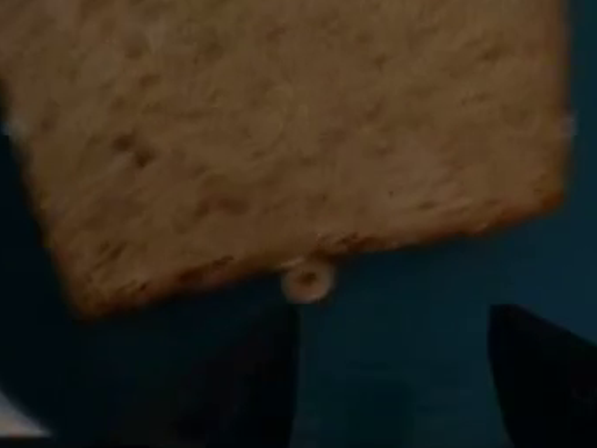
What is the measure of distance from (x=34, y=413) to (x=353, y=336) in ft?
0.22

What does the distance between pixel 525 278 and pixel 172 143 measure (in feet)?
0.29

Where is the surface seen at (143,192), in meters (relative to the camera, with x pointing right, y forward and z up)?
(-0.029, 0.112, 0.006)

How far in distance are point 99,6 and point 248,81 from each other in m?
0.03

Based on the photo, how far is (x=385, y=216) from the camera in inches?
4.73

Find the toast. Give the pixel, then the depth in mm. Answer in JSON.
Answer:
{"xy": [258, 86], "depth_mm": 111}

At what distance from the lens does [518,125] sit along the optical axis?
0.12 metres

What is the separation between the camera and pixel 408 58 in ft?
0.38

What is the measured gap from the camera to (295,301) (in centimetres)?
12.6

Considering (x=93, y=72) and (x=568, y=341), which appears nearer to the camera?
(x=568, y=341)

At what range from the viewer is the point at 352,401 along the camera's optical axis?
0.13 meters

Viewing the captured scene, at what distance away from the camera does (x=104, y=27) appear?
0.347 ft

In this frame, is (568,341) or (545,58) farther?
(545,58)

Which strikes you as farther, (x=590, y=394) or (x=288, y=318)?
(x=288, y=318)

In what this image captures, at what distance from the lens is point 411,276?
0.433 ft

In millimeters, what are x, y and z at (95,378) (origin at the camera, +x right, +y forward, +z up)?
(-41, 119, -31)

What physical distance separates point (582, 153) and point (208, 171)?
91 mm

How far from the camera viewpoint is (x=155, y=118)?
110 millimetres
